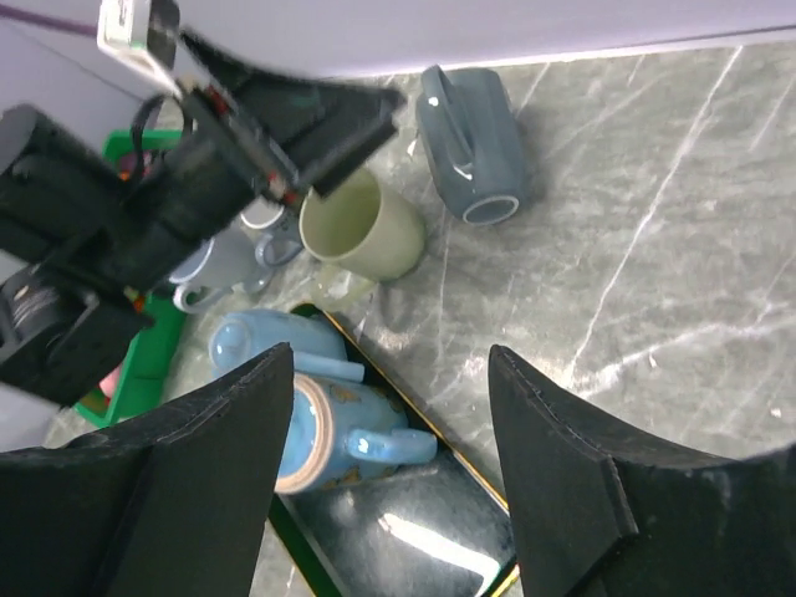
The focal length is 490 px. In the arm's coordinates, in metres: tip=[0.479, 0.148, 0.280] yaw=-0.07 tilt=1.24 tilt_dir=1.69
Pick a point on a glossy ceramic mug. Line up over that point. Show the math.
Glossy ceramic mug: pixel (244, 335)
Spot straight below the gripper: (575, 414)
Error right in the image ≈ -0.229 m
Error up in the image ≈ 0.063 m
Image right, in the arm's axes = (cos(yaw), sin(yaw)) = (cos(-0.07), sin(-0.07)) = (0.998, -0.070)
Image up, in the arm's axes = (-sin(yaw), cos(yaw)) = (0.070, 0.998)
Move = error right × image right + error up × image up = -0.229 × (0.998, -0.070) + 0.063 × (0.070, 0.998) = (-0.224, 0.079) m
Goal = tip + move = (0.479, 0.148) + (-0.224, 0.079) = (0.255, 0.227) m
Length of the move = √((-0.224)² + 0.079²) = 0.238 m
Lined up to begin with (within 0.02 m)? 0.238 ≥ 0.02, so no
